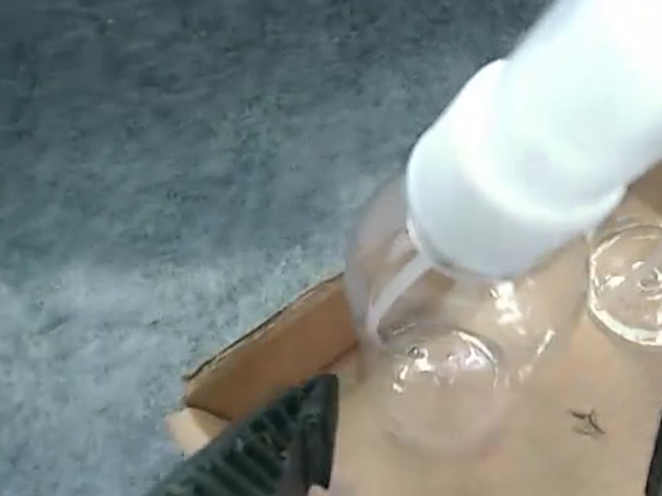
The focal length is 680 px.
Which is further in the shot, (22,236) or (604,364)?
(22,236)

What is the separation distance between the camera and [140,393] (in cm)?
19.8

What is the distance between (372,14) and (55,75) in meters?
0.110

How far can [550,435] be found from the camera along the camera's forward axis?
0.179 m

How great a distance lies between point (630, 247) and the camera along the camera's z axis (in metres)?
0.196

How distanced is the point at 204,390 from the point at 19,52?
0.157m

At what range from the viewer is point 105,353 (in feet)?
0.667

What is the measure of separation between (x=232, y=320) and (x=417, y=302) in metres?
0.106

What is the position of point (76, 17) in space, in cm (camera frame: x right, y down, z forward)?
(-8.9, -8.1, 25.4)

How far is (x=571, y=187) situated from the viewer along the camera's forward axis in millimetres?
69

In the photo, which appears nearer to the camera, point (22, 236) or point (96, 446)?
point (96, 446)

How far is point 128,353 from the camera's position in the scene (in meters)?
0.203

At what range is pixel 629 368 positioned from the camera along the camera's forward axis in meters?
0.183

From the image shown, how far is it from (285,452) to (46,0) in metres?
0.216

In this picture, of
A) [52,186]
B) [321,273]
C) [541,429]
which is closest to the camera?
[541,429]

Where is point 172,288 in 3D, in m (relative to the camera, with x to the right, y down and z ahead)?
(-0.047, 0.012, 0.209)

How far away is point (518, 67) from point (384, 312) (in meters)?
0.054

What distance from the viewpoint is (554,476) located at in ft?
0.572

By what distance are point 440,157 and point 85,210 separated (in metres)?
0.168

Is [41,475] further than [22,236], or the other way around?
[22,236]

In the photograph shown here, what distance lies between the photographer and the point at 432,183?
82mm

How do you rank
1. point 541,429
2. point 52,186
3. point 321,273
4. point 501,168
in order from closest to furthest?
point 501,168, point 541,429, point 321,273, point 52,186

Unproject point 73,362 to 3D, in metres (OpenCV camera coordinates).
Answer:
(-0.073, 0.033, 0.203)
